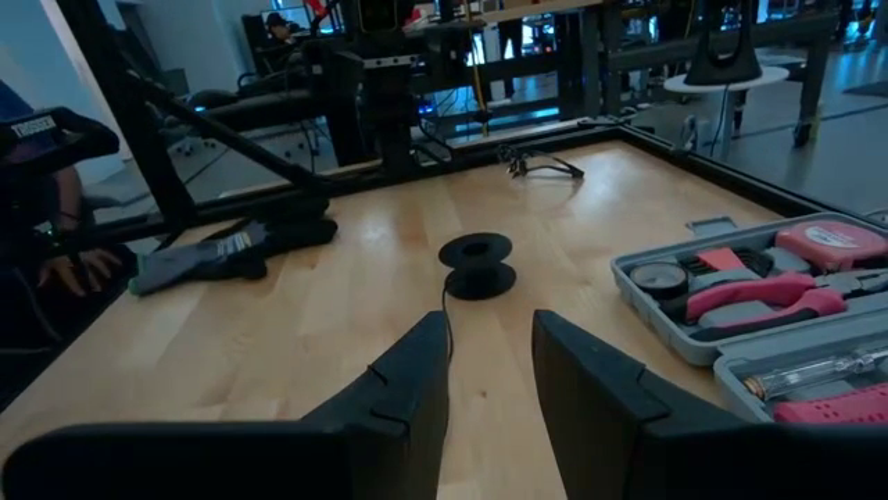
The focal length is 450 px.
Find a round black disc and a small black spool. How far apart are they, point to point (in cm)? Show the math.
Round black disc: pixel (473, 285), depth: about 41.2 cm
Small black spool: pixel (479, 250), depth: about 41.2 cm
Offset across the image: about 3.2 cm
Depth offset = 41.2 - 41.2 = 0.0 cm
Straight-line distance = sqrt(offset across the image^2 + depth offset^2) = sqrt(3.2^2 + 0.0^2) = 3.2 cm
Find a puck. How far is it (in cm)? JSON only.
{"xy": [658, 277], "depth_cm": 34.5}
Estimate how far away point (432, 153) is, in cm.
73.7
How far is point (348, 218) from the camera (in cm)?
62.0
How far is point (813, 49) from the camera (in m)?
2.656
